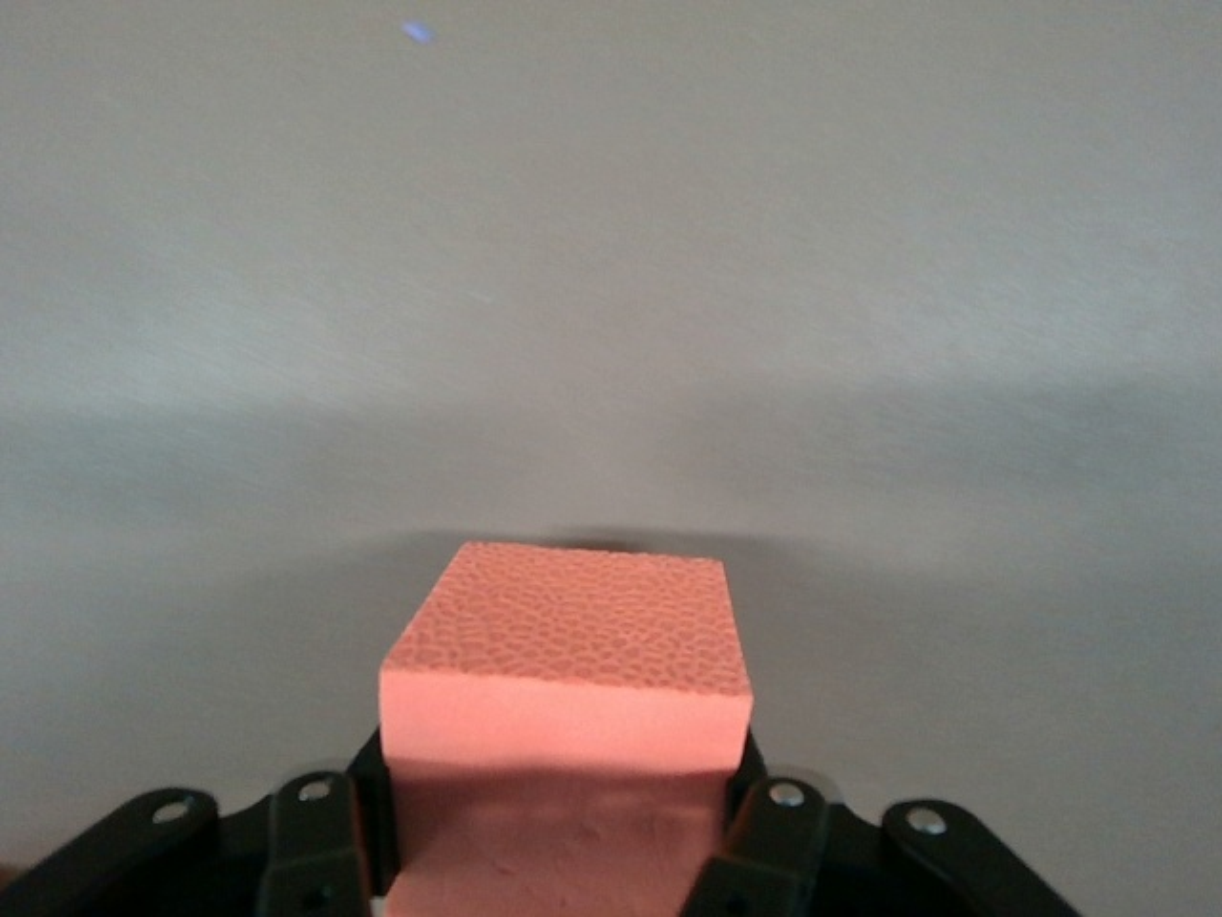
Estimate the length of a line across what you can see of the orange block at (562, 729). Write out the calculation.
Physical size ≈ 5.9 cm
Edge pixels: (382, 729), (745, 729)
Size in the image = 745 − 382 = 363 px
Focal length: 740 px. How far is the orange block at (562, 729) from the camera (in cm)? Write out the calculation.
Distance = focal length × physical size ÷ size in the image = 740 × 5.9 ÷ 363 = 12.0 cm
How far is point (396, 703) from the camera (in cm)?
12.0
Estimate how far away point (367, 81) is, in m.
0.202
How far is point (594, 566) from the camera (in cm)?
16.4
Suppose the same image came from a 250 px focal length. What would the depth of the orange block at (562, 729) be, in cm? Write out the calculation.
Distance = focal length × physical size ÷ size in the image = 250 × 5.9 ÷ 363 = 4.1 cm
